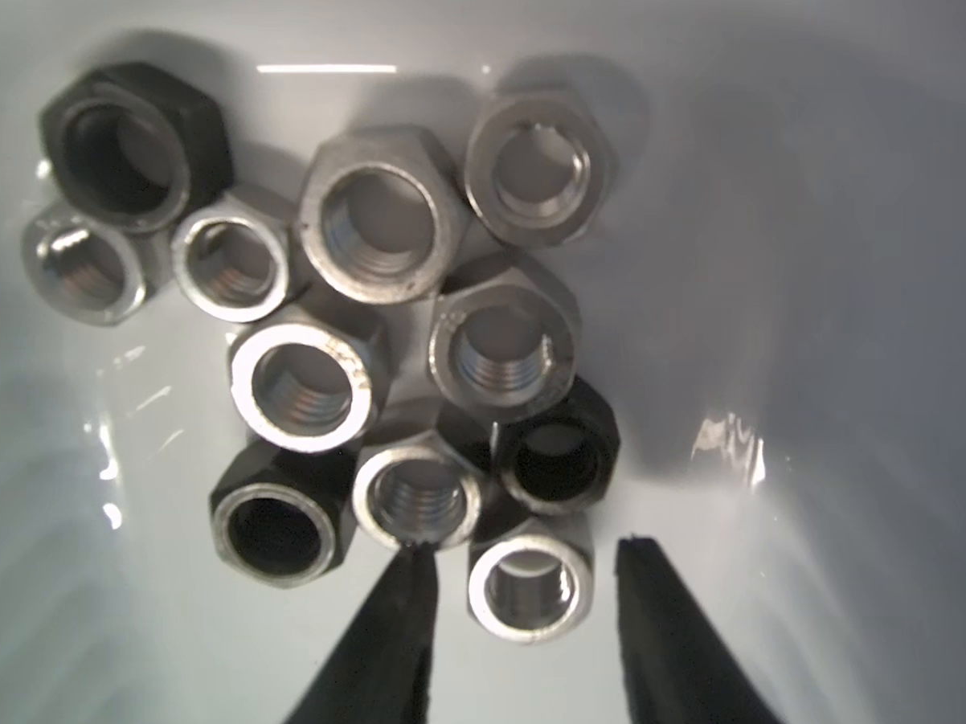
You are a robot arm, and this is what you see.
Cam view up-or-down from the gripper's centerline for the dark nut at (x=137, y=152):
up
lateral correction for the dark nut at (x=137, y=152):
left 6cm
